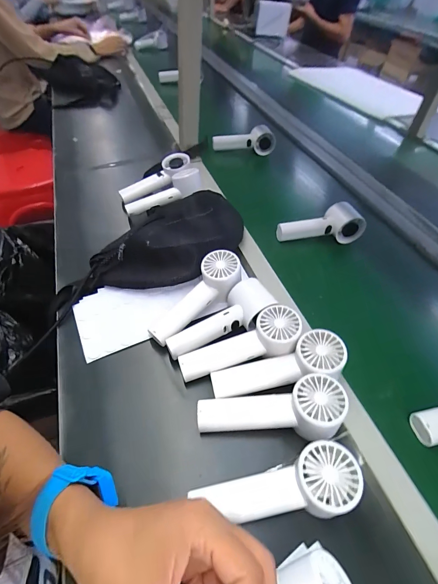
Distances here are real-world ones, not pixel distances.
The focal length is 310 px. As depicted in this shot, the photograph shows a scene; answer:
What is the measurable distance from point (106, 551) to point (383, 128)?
3.906ft

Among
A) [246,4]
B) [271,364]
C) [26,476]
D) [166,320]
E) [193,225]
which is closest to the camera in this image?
[26,476]

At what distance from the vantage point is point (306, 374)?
1.092ft

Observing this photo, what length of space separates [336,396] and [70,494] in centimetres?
24.5

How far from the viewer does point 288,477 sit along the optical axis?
0.292 metres

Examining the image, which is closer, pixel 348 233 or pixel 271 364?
pixel 271 364

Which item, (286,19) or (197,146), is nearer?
(197,146)

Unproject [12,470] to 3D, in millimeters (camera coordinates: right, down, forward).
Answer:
(-166, 143, 245)

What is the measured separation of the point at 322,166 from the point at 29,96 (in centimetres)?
128.4

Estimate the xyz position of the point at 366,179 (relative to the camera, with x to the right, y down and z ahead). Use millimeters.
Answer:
(353, -269, 731)

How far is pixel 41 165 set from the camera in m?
1.284

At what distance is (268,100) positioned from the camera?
3.629 feet

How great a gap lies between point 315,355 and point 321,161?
0.603 m

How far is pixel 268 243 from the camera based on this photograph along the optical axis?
0.564m

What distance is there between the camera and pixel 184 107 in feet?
2.618

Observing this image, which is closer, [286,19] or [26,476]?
[26,476]

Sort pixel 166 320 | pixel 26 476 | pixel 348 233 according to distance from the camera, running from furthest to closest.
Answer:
1. pixel 348 233
2. pixel 166 320
3. pixel 26 476

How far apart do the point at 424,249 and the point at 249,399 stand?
1.505ft

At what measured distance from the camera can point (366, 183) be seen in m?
0.726

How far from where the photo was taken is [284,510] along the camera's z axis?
0.917 feet

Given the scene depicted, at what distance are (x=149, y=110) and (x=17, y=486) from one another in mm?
992

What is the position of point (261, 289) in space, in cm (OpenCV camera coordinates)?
(5.8, -0.4, 42.1)

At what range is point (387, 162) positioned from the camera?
0.953 meters
